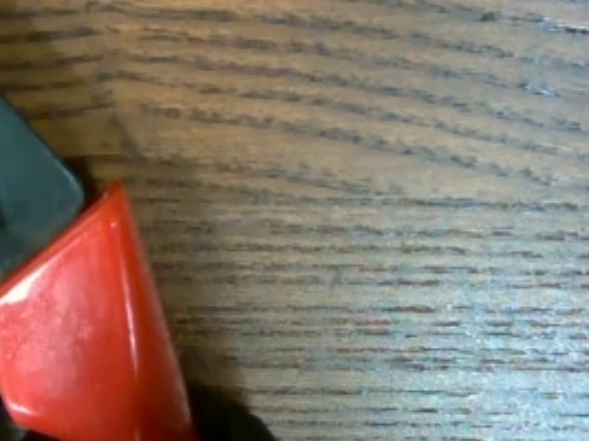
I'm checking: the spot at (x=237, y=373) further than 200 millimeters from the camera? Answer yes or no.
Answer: No.
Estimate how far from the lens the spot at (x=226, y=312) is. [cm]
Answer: Around 9.1 centimeters.
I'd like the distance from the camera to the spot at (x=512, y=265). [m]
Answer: Around 0.096 meters.
